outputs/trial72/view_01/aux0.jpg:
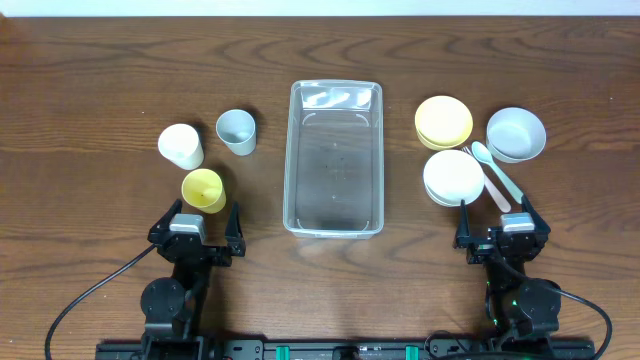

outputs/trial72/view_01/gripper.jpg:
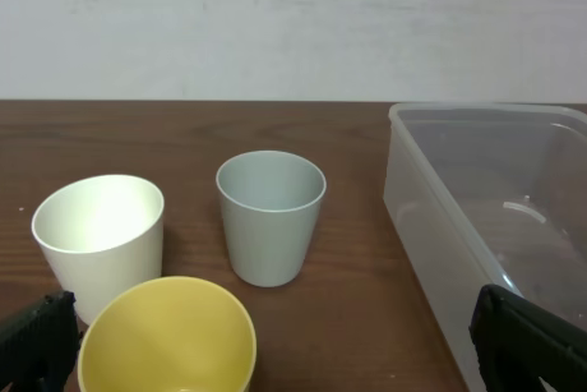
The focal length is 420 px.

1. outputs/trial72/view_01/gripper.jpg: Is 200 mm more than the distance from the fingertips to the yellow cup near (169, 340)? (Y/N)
Y
